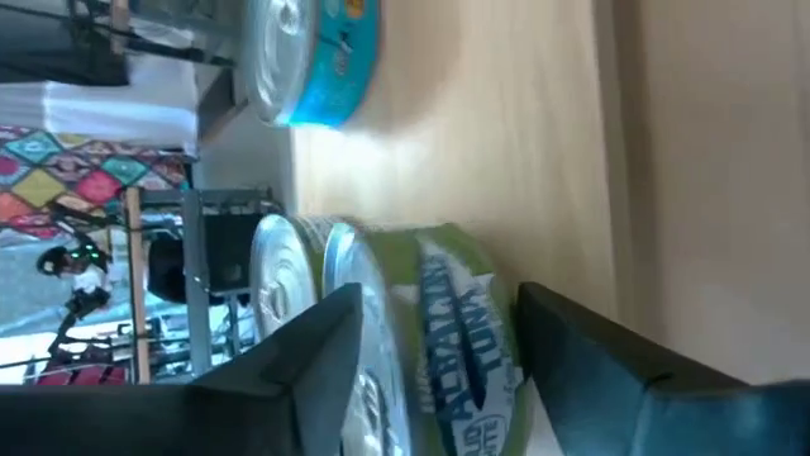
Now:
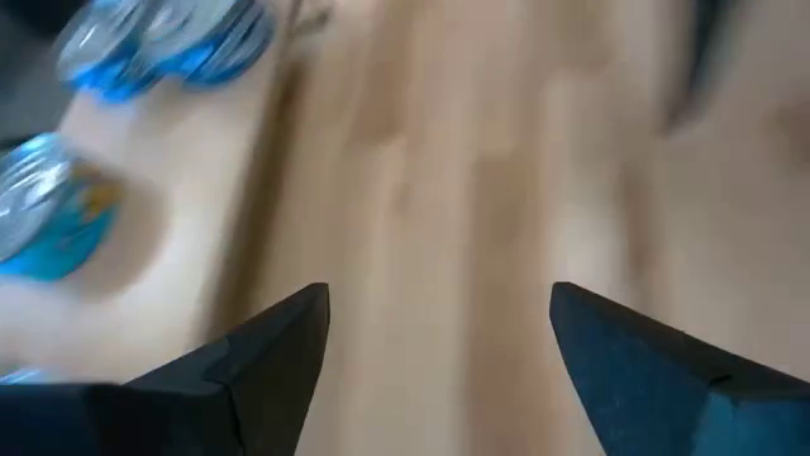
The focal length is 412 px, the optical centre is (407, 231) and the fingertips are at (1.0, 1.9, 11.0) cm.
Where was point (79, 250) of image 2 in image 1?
[359, 72]
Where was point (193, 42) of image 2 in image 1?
out of view
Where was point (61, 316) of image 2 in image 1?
[377, 156]
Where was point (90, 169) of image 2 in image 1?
out of view
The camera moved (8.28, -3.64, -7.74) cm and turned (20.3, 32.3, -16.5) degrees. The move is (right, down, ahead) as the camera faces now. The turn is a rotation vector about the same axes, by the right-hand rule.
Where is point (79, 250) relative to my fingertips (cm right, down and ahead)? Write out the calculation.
Same point in image 1: (359, 72)
Lens distortion: small
Corrected for the turn = (359, 72) rotated by (-20.3, -32.3, 16.5) degrees = (132, 165)
Parallax in y = 165 - 250 = -85 px
Pixels from centre = 165 - 231 = -66 px
Depth = (focal length * move down - pixels from centre * move ahead) / parallax = (412 * (-3.64) - (-66) * (-7.74)) / (-85) = (-1499.68 - 510.84) / (-85) = -2010.52 / (-85) = 23.7 cm
Right of the camera ≈ -19.2 cm
Down from the camera ≈ 1.1 cm
Offset = (right, down, depth) - fingertips = (-19.2, 1.1, 23.7) - (1.0, 1.9, 11.0) = (-20.2, -0.8, 12.7) cm
Between the fingers? no
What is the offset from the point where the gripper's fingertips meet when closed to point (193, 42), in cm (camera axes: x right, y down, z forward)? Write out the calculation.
Same point in image 1: out of view, so can't triangulate
Depth by eye ≈ 24.0 cm
Right of the camera ≈ -12.7 cm
Down from the camera ≈ -11.2 cm
Offset = (right, down, depth) - fingertips = (-12.7, -11.2, 24.0) - (1.0, 1.9, 11.0) = (-13.7, -13.1, 13.0) cm
Between the fingers? no
